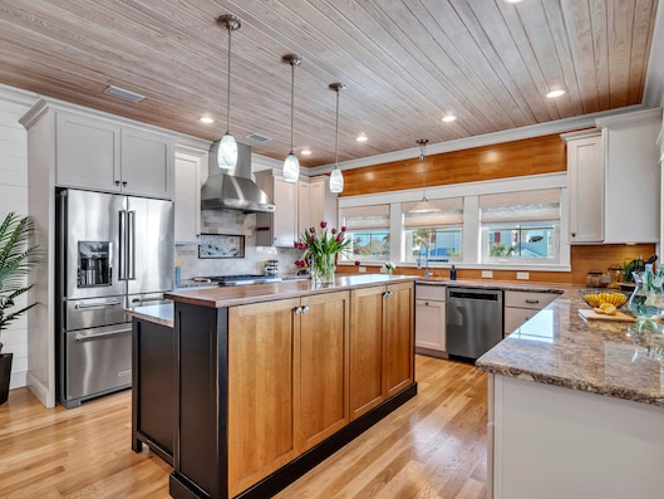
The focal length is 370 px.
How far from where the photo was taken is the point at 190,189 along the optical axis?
4560 millimetres

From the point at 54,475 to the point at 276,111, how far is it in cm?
345

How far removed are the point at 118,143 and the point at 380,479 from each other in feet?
11.5

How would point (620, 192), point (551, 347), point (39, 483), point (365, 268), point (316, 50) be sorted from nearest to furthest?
point (551, 347), point (39, 483), point (316, 50), point (620, 192), point (365, 268)

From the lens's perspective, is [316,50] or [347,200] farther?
[347,200]

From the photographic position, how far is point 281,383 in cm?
204

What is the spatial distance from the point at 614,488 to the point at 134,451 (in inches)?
101

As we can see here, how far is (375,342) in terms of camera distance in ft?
9.28

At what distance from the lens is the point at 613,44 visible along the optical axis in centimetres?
268

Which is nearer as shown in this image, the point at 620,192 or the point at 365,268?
the point at 620,192

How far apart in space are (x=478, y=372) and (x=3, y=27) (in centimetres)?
485

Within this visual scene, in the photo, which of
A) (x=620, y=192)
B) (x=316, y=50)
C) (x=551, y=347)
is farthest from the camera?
(x=620, y=192)

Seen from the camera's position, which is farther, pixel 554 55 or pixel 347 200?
pixel 347 200

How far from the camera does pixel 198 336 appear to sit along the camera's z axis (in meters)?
1.82

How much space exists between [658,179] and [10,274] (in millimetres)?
5597

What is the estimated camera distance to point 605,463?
106 cm

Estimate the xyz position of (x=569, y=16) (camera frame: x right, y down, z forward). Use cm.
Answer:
(148, -145, 235)

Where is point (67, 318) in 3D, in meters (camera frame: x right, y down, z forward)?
(-2.23, 0.58, 3.13)

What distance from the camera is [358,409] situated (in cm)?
264

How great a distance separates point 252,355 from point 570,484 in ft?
4.48

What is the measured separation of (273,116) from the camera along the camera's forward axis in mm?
4079

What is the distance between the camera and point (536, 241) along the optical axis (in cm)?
442

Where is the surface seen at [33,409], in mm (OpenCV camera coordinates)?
(-2457, 1312, 3038)
